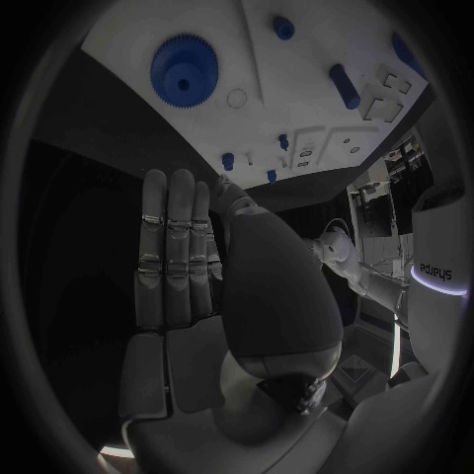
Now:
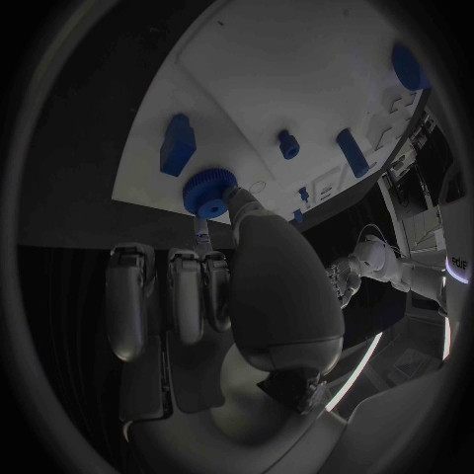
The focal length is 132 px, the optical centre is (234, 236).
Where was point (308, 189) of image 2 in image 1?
[289, 138]
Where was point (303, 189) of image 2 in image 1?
[284, 136]
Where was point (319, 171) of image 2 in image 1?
[304, 119]
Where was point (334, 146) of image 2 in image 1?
[327, 78]
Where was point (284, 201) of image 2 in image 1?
[261, 148]
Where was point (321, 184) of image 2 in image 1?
[304, 137]
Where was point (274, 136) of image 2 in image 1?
[269, 16]
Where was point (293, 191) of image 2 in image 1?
[273, 135]
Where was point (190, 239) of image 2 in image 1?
[147, 159]
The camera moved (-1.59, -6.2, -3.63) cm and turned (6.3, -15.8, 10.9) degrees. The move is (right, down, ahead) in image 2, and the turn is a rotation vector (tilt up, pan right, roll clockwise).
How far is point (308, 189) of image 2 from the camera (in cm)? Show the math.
Same point in image 1: (289, 138)
Lens distortion: too large to triangulate
Depth: about 21.6 cm
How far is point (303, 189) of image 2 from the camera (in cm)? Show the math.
Same point in image 1: (284, 136)
Lens distortion: too large to triangulate
Depth: about 20.4 cm
